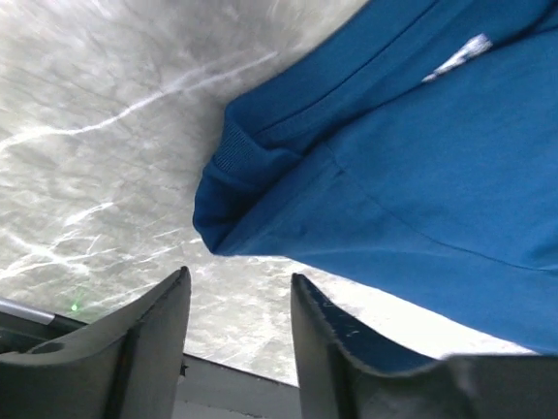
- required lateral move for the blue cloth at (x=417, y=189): Right
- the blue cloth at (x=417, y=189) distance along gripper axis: 5.5 centimetres
